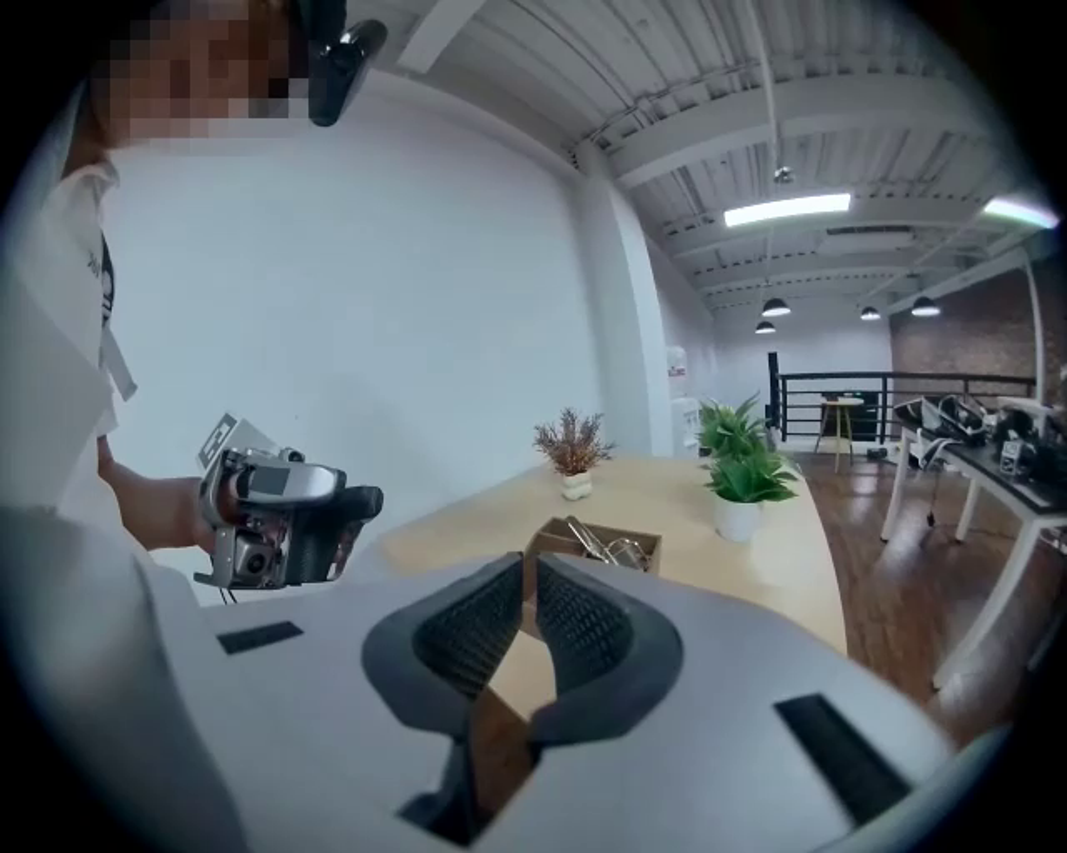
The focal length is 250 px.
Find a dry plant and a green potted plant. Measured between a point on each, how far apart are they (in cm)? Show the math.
Dry plant: at (576, 448), depth ≈ 70.8 cm
Green potted plant: at (742, 480), depth ≈ 36.9 cm
Offset across the image ≈ 25.4 cm
Depth offset = 70.8 - 36.9 = 33.9 cm
Straight-line distance = √(offset across the image² + depth offset²) = √(25.4² + 33.9²) = 42.4 cm
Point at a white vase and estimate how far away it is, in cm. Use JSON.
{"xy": [736, 520], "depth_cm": 38.3}
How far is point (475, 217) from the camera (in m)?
0.910
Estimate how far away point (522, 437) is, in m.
1.099
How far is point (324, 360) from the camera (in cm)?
59.7
